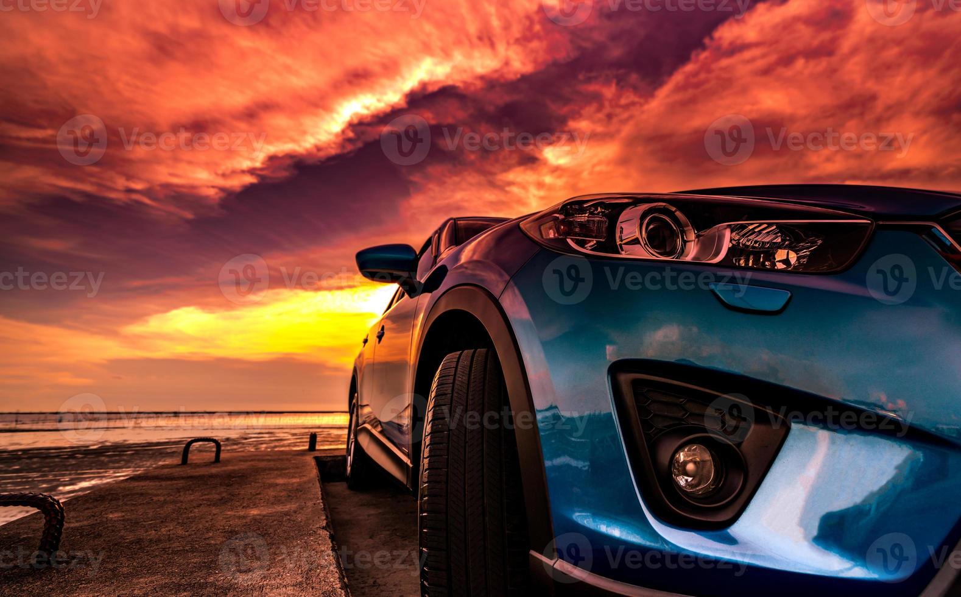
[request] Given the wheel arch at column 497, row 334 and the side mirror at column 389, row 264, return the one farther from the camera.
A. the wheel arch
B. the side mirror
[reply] B
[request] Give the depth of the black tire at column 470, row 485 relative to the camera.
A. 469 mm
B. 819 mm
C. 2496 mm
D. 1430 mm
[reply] D
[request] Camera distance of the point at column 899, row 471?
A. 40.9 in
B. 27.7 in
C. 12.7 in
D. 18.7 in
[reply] A
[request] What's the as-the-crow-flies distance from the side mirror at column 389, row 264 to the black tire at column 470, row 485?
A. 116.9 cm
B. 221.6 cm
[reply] A
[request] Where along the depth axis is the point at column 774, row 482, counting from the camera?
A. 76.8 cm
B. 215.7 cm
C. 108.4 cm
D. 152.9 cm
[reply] C
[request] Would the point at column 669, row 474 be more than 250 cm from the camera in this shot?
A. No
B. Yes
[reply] A
